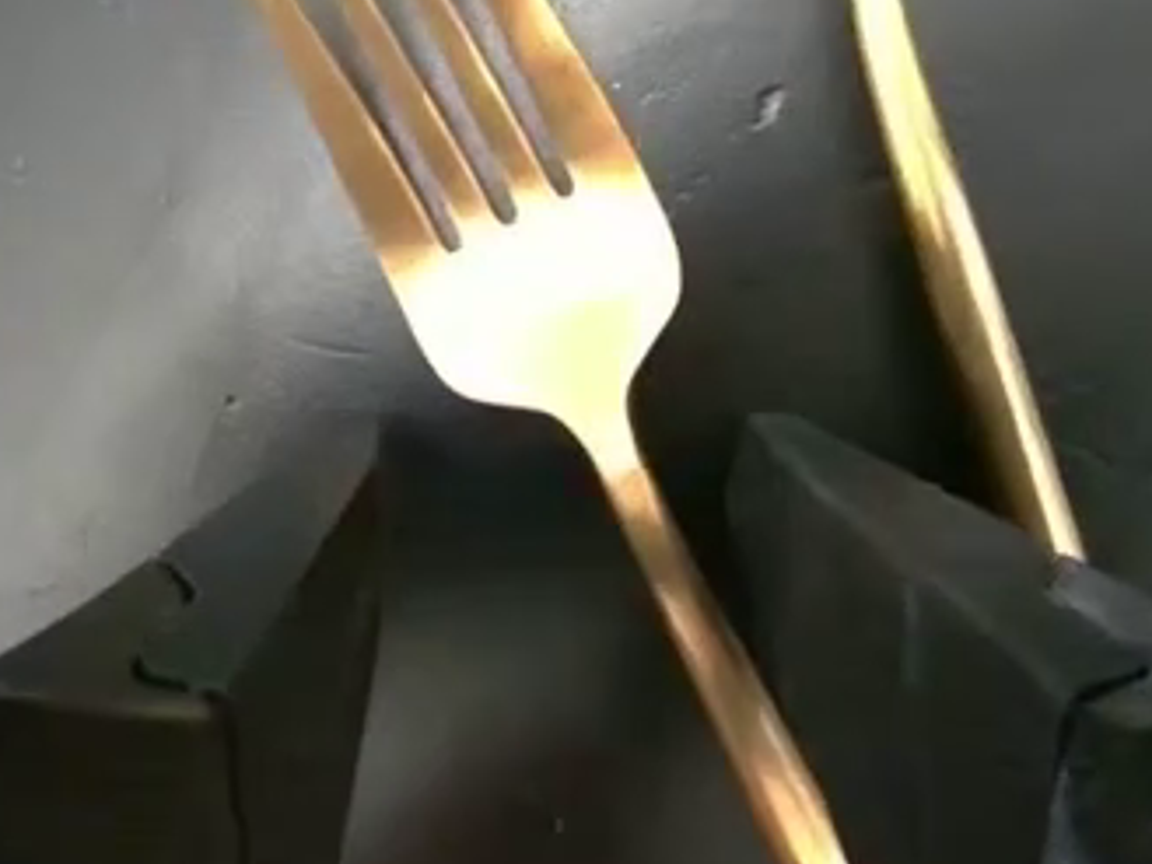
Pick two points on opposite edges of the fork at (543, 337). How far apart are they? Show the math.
Actual size ~ 2.3 cm
Opposite edges: (448, 385), (677, 271)
Size in pixels = sqrt((677 - 448)**2 + (385 - 271)**2) = 256 px
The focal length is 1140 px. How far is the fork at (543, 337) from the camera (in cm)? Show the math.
Depth = focal length * actual size / size in pixels = 1140 * 2.3 / 256 = 10.2 cm
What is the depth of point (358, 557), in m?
0.087
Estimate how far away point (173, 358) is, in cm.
11.2
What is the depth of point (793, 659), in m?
0.094
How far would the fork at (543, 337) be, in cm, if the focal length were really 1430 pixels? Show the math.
Depth = focal length * actual size / size in pixels = 1430 * 2.3 / 256 = 12.8 cm
